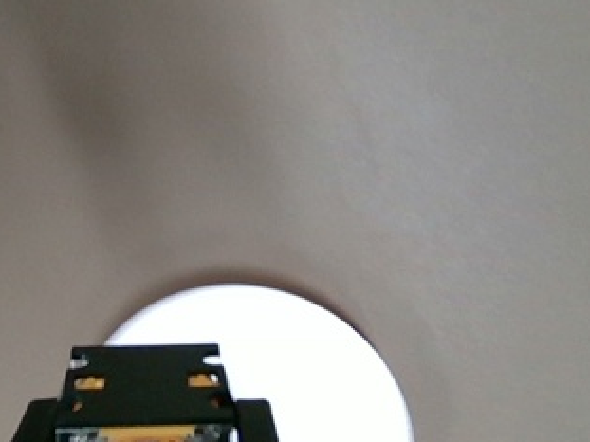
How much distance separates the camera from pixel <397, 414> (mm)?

About 422 mm.

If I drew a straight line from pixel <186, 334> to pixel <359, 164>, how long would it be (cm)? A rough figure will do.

About 13 cm.

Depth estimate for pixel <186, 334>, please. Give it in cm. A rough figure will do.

About 41 cm.

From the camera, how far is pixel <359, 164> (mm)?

About 403 mm.

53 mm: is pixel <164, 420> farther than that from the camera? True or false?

True.

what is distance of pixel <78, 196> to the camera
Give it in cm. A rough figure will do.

About 40 cm.

